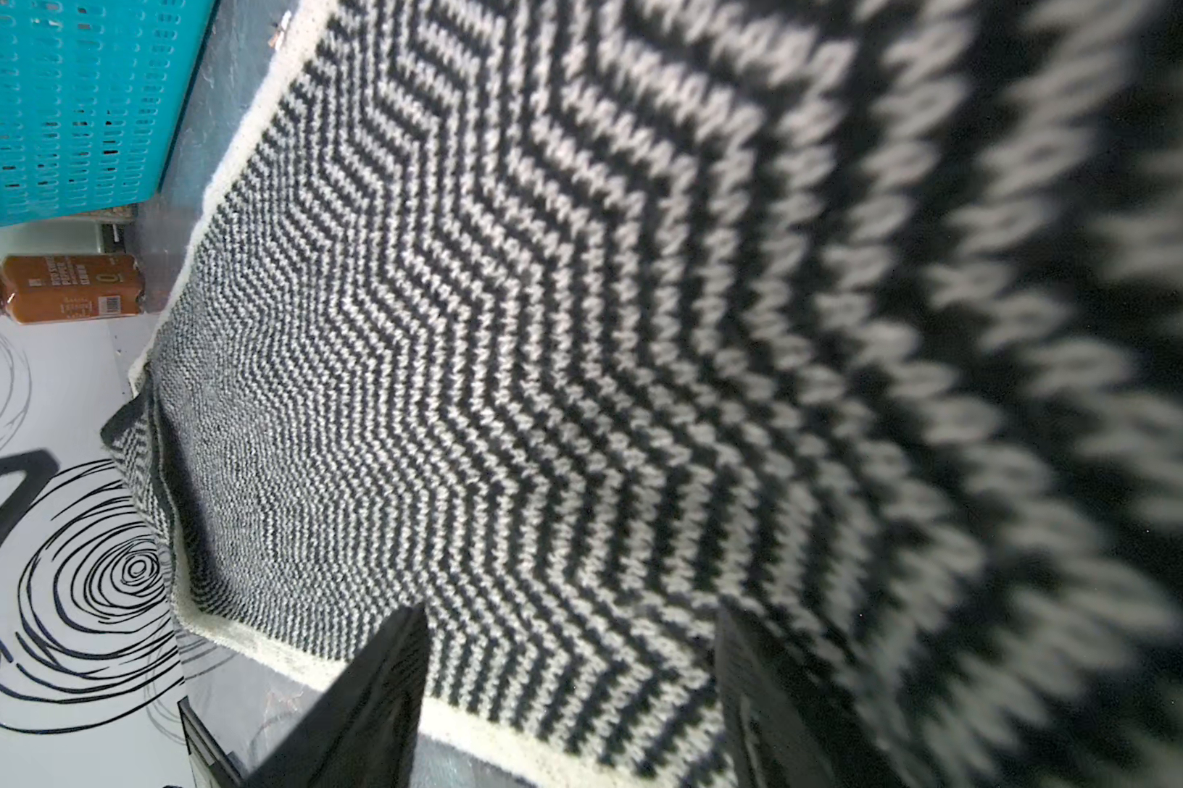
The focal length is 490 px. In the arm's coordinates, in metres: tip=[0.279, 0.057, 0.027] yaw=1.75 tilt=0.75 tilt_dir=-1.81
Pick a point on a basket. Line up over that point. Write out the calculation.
Basket: at (48, 19)
Going straight down, the gripper lands at: (633, 580)
Gap right in the picture ≈ -0.251 m
Gap up in the picture ≈ 0.156 m
Picture right, in the arm's axes = (cos(yaw), sin(yaw)) = (cos(1.75), sin(1.75)) = (-0.178, 0.984)
Picture up, in the arm's axes = (-sin(yaw), cos(yaw)) = (-0.984, -0.178)
Move = gap right · picture right + gap up · picture up = -0.251 · (-0.178, 0.984) + 0.156 · (-0.984, -0.178) = (-0.109, -0.275) m
Goal = tip + move = (0.279, 0.057) + (-0.109, -0.275) = (0.170, -0.218) m
Distance to move = √((-0.109)² + (-0.275)²) = 0.296 m
Lined up before the move (within 0.02 m)? 0.296 ≥ 0.02, so no
